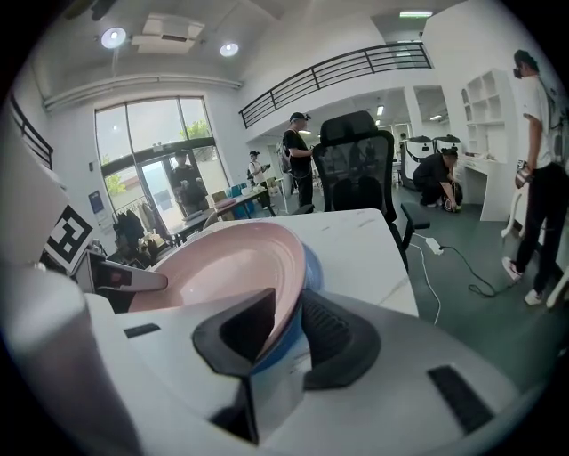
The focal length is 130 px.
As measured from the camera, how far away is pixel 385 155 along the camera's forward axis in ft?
2.03

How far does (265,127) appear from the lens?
12.680 ft

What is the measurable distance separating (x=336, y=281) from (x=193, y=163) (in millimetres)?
4770

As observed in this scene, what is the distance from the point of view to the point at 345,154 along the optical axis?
2.427 ft

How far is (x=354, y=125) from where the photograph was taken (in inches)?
25.15

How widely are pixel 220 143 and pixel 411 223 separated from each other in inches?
199.99

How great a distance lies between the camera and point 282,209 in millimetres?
3216

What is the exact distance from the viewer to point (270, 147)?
5.51 metres

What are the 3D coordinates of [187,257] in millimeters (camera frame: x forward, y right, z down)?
(181, -164, 52)

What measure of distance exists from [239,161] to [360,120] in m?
4.68

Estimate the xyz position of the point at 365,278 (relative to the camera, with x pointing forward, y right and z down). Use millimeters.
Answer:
(165, 106, 74)

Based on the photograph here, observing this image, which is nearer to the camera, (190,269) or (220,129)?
(190,269)

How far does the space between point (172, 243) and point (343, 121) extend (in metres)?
4.07

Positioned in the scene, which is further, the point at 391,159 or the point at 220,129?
the point at 220,129

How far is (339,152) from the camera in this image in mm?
754

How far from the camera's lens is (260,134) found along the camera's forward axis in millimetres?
4070

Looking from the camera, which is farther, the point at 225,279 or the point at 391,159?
the point at 391,159

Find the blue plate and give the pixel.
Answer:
(312, 266)
